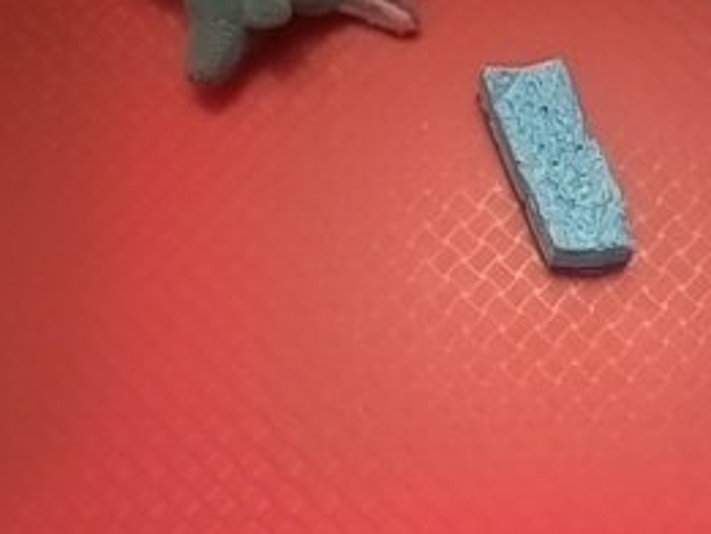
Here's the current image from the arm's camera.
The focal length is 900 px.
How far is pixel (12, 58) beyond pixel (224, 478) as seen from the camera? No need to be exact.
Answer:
approximately 5 cm
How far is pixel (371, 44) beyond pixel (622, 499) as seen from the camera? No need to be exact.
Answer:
approximately 5 cm
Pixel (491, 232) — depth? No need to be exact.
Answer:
approximately 30 cm
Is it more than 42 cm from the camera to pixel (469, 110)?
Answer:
no
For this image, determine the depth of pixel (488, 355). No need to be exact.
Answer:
approximately 29 cm
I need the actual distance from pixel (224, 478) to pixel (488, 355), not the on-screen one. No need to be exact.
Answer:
approximately 10 cm
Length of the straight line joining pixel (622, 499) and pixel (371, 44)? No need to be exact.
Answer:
approximately 18 cm
